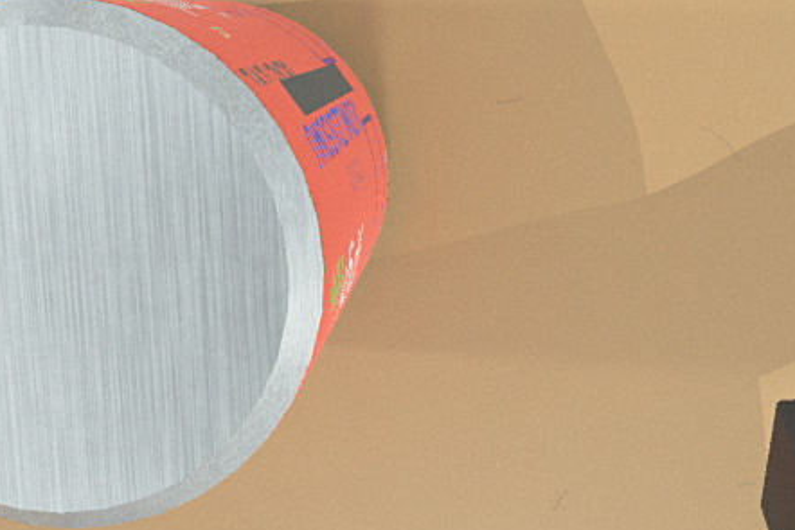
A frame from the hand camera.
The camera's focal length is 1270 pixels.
From the fingertips, the distance to the can comes to 5.9 cm.
The horizontal offset in the image from the tool tip to point <72, 520> is 4.0 cm to the left.
Along where the gripper points, the separation between its tips and point <72, 520> is 3.3 cm.
